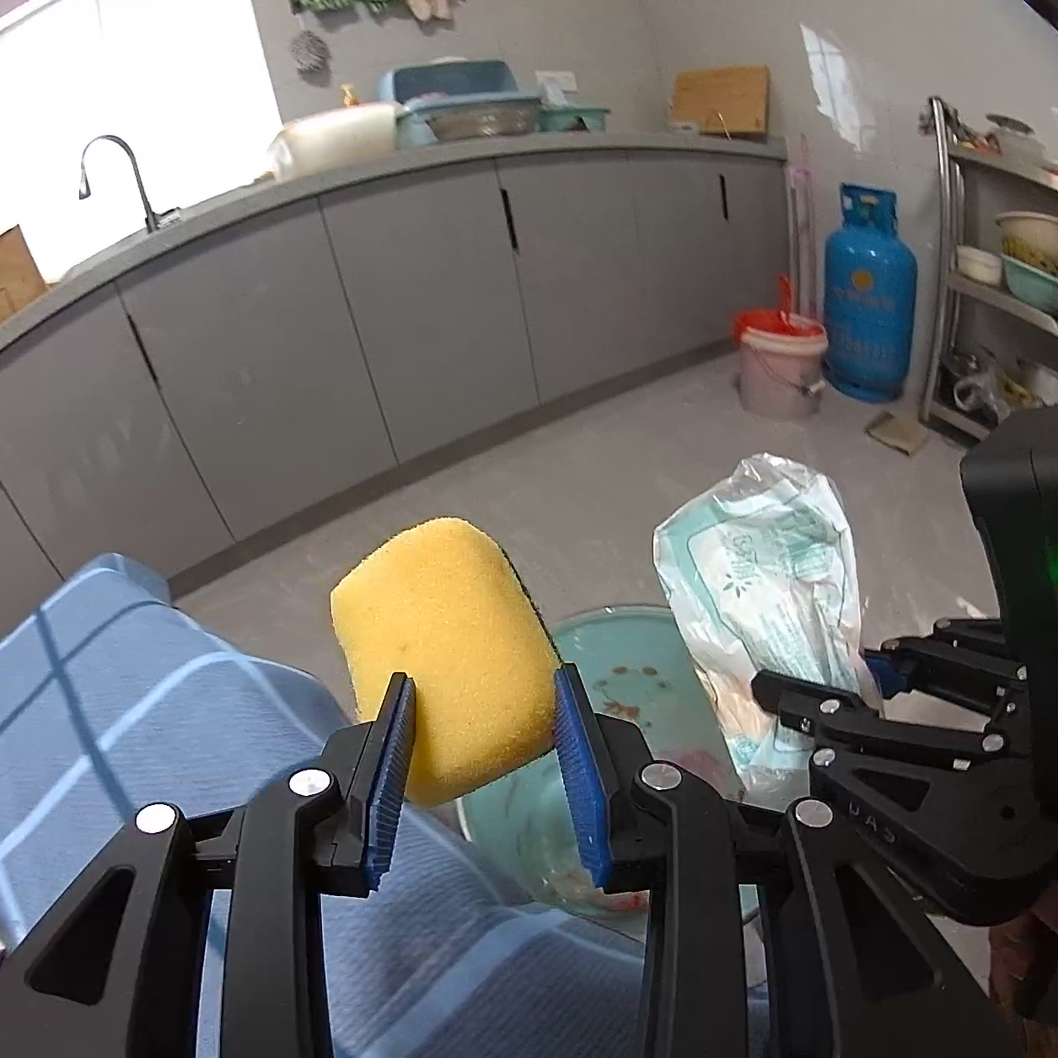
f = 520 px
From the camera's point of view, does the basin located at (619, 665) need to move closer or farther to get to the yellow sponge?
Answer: closer
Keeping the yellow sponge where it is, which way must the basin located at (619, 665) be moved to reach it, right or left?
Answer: left
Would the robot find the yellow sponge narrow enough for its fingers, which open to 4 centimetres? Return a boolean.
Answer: false
